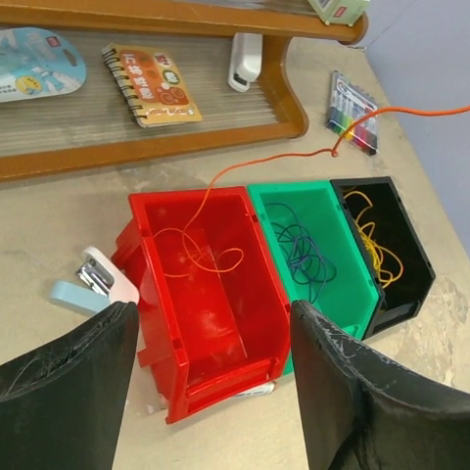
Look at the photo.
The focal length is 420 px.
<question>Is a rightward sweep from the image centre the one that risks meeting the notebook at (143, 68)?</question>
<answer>No.</answer>
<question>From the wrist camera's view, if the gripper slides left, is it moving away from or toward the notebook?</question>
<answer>Toward.</answer>
